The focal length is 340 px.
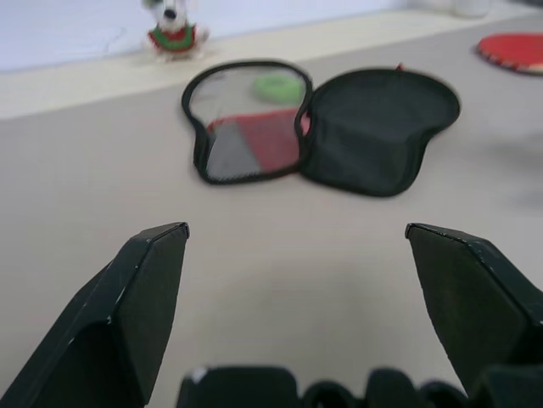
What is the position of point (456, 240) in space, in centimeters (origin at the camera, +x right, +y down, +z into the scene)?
(4.4, 0.8, 7.9)

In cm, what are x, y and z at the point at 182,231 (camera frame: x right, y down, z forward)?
(-2.7, 0.8, 9.9)

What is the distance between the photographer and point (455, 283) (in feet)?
0.256

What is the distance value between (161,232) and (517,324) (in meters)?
0.079

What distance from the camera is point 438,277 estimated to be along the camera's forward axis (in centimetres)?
8.6

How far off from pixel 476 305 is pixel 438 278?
0.016m

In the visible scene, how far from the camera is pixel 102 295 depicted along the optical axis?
6.2cm

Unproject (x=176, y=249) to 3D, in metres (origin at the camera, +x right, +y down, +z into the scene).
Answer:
(-0.027, 0.012, 0.092)

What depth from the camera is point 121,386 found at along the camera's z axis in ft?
0.207

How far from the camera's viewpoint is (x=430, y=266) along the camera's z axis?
3.58 inches

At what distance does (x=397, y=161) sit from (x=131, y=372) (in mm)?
301

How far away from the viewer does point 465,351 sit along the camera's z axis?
73mm

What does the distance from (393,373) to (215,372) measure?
32mm

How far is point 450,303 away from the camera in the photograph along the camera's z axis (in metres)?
0.080

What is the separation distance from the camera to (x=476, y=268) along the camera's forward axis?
2.78 inches

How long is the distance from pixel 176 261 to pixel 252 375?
47 millimetres

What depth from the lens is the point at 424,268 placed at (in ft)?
0.309
